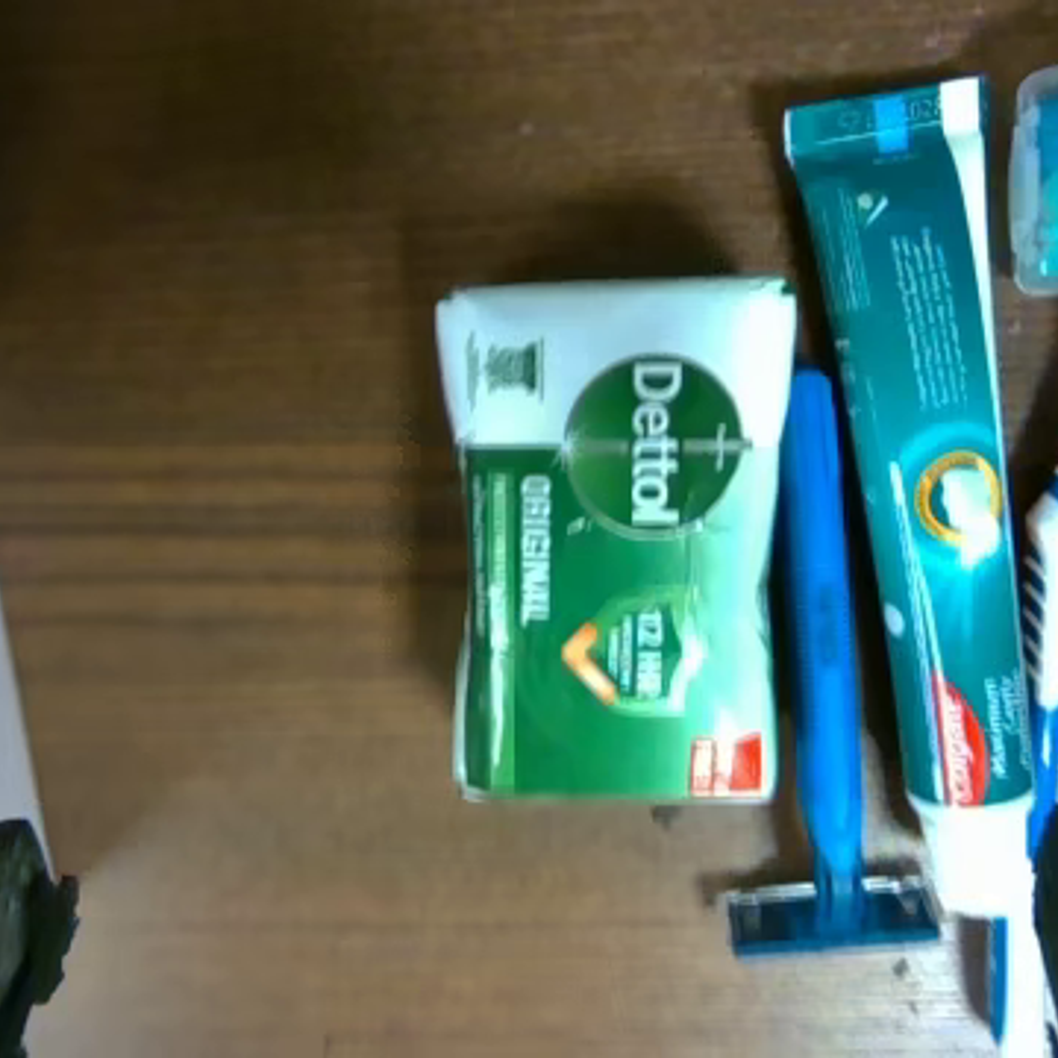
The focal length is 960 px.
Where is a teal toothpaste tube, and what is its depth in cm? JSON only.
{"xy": [883, 148], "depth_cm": 15.9}
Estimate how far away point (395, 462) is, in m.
0.182
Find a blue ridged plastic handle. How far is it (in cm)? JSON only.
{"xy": [812, 436], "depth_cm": 16.5}
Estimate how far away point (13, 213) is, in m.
0.177
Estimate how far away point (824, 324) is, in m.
0.172
